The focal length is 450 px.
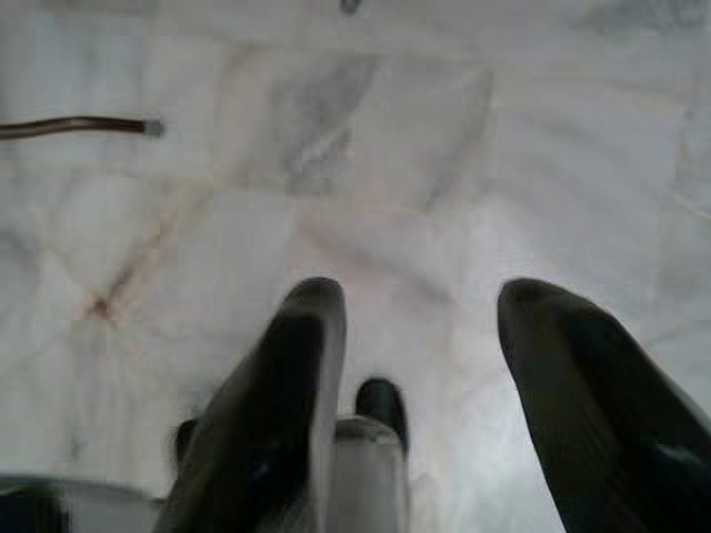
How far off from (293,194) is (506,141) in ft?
1.07

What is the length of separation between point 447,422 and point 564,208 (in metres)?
0.34

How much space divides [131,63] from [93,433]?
65.0cm

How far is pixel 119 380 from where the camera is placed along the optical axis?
26.87 inches

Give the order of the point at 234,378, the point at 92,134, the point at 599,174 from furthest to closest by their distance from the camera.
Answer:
the point at 92,134, the point at 599,174, the point at 234,378

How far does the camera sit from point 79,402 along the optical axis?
686mm

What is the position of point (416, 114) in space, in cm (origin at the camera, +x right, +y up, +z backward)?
(9.3, 22.4, -68.6)

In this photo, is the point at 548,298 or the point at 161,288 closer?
the point at 548,298

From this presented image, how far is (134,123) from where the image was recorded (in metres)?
0.76

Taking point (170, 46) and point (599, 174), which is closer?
point (599, 174)

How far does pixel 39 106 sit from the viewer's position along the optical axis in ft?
2.76

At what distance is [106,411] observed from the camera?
678 mm

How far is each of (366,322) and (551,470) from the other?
1.871 ft

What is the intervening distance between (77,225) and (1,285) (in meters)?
0.16

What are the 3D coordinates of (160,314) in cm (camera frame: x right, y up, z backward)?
(-30.0, -8.3, -69.1)

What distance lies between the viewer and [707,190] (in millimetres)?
622

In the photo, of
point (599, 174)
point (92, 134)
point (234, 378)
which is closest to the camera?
point (234, 378)

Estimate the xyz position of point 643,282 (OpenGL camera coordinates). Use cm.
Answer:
(39.5, -2.9, -61.0)

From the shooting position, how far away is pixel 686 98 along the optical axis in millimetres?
643

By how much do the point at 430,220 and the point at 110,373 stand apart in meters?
0.54

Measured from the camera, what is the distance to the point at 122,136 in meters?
0.80

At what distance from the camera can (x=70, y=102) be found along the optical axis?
2.736 ft

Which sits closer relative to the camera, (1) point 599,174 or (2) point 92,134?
(1) point 599,174
